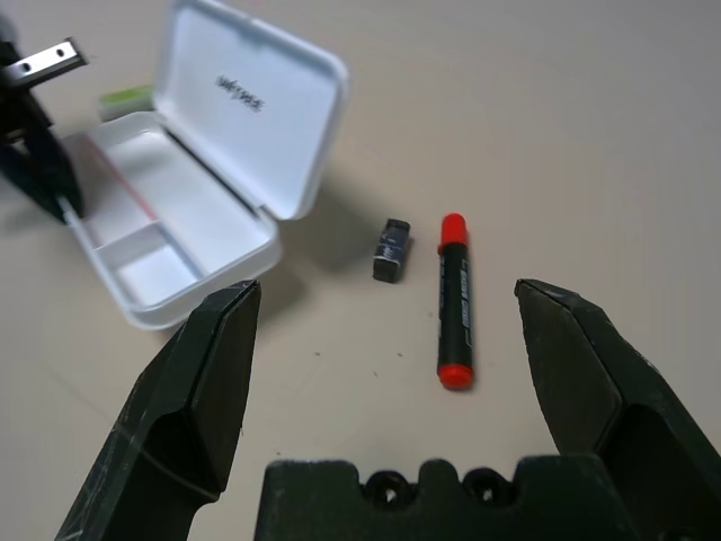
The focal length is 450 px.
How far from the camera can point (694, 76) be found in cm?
46.8

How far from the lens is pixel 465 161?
36.1 cm

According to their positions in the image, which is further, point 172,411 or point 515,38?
point 515,38

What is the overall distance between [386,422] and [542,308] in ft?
0.435

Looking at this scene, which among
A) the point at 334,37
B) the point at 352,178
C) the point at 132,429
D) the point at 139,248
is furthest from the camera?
the point at 334,37

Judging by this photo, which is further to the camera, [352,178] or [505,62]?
[505,62]

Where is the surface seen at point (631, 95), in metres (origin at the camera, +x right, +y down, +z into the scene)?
(0.278, -0.176, 0.440)

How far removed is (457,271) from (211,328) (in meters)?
0.195

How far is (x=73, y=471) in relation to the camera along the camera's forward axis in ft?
0.660

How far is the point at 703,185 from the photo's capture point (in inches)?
13.55

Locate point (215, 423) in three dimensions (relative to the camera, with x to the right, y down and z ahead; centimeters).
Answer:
(-2.7, 2.9, 8.5)

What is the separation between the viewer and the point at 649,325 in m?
0.257

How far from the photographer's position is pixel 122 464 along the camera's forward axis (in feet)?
0.215

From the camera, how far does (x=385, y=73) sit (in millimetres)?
465

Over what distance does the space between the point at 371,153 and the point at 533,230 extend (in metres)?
0.144

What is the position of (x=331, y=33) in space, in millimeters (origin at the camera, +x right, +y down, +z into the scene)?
(-28, -289, 536)

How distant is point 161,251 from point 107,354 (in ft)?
0.214

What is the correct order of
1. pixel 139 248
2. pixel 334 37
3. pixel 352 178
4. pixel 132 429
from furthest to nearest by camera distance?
pixel 334 37 → pixel 352 178 → pixel 139 248 → pixel 132 429

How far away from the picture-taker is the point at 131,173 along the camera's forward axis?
310 mm

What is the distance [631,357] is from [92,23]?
67.7 centimetres

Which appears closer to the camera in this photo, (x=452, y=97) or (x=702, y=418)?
(x=702, y=418)

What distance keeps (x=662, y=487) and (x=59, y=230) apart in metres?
0.353

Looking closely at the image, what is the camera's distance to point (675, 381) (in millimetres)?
233
